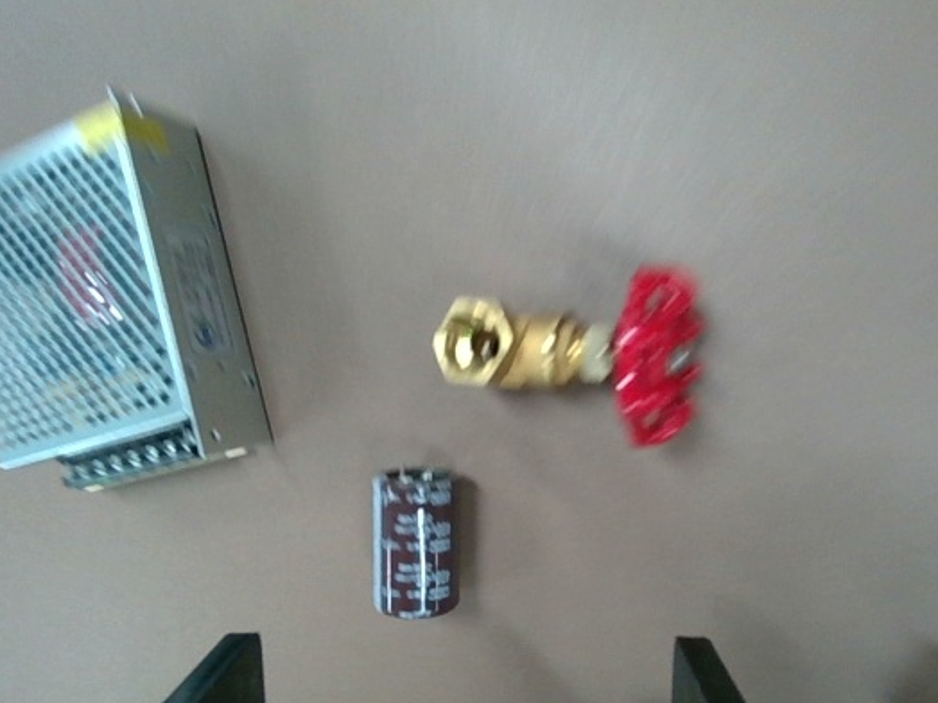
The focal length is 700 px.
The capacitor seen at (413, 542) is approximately 2.9 centimeters in width.
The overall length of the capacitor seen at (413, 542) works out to 5.1 centimeters.
